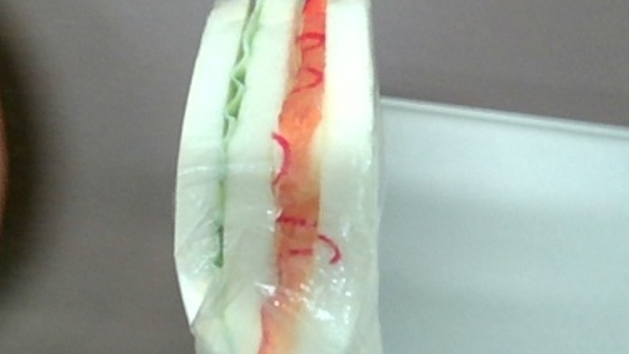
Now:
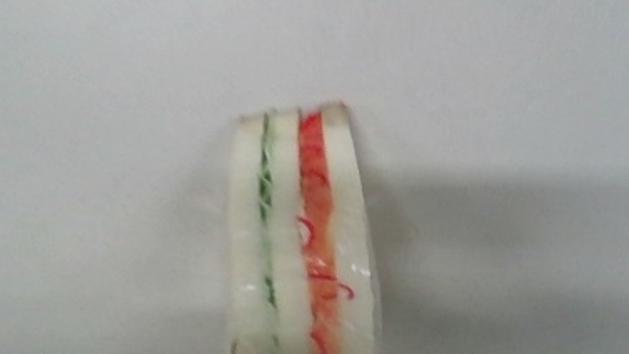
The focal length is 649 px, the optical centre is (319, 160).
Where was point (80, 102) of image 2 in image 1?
[446, 232]
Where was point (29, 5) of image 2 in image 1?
[421, 161]
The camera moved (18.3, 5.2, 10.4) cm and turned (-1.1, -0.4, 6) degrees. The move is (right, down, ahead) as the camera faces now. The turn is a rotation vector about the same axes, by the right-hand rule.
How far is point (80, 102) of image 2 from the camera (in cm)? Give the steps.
Same point in image 1: (446, 232)
Lens distortion: small
With the camera's turn undone = (446, 232) rotated by (1.1, 0.4, -6) degrees = (457, 206)
Shift in x = 457 − 80 = 377 px
Pixels from centre = 457 − 319 = 138 px
Depth = (focal length × move right − pixels from centre × move ahead) / shift = (649 × 18.3 − 138 × 10.4) / 377 = (11876.7 − 1435.2) / 377 = 10441.5 / 377 = 27.7 cm
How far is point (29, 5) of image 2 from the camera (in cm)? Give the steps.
Same point in image 1: (421, 161)
Lens distortion: small
With the camera's turn undone = (421, 161) rotated by (1.1, 0.4, -6) degrees = (425, 138)
Shift in x = 425 − 29 = 396 px
Pixels from centre = 425 − 319 = 106 px
Depth = (focal length × move right − pixels from centre × move ahead) / shift = (649 × 18.3 − 106 × 10.4) / 396 = (11876.7 − 1102.4) / 396 = 10774.3 / 396 = 27.2 cm
